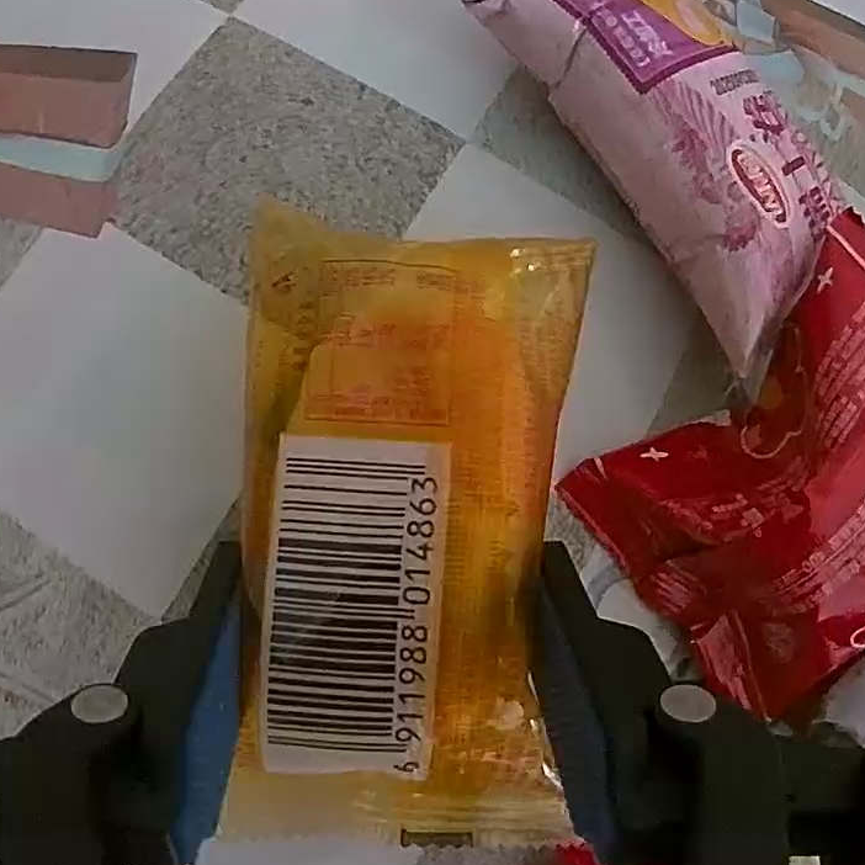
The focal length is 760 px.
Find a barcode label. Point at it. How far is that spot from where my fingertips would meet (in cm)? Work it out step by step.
Where the fingertips would meet: at (382, 566), depth ≈ 13.1 cm
Barcode label: at (362, 509), depth ≈ 10.2 cm
Forward = object depth - fingertip depth = 10.2 - 13.1 = -2.9 cm
Right of the fingertips ≈ -0.3 cm
Down from the fingertips ≈ -1.6 cm
Straight-line distance = √(forward² + right² + down²) = √((-2.9)² + (-0.3)² + (-1.6)²) = 3.3 cm
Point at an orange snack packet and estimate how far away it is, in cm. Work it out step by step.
Pixel: (410, 370)
Edges: (243, 518), (541, 532)
Size in pixels = √((541 - 243)² + (532 - 518)²) = 298 px
True size ≈ 4.3 cm
Depth = focal length · true size / size in pixels = 760 · 4.3 / 298 = 11.0 cm
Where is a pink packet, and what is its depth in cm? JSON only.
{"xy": [649, 80], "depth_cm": 13.8}
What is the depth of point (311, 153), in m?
0.162
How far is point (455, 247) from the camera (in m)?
0.117
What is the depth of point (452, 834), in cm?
10.7
